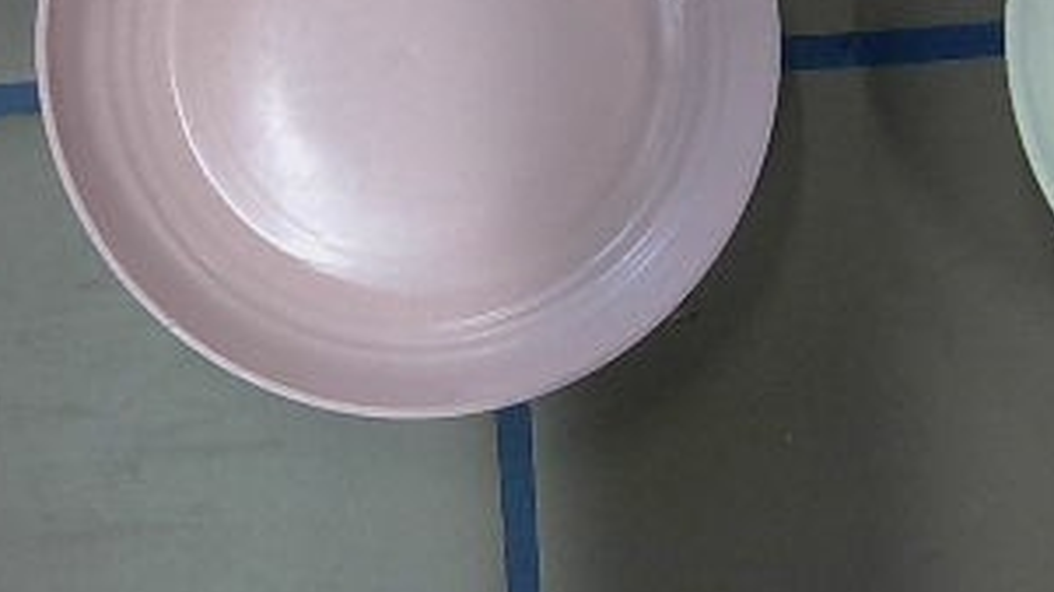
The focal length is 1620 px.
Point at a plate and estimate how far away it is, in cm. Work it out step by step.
Position in the image: (411, 40)
Opposite edges: (36, 47), (779, 47)
Span in pixels = 779 - 36 = 743 px
Actual span ~ 20.3 cm
Depth = focal length * actual span / span in pixels = 1620 * 20.3 / 743 = 44.3 cm
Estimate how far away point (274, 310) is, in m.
0.465
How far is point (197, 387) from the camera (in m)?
0.480
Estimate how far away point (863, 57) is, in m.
0.463
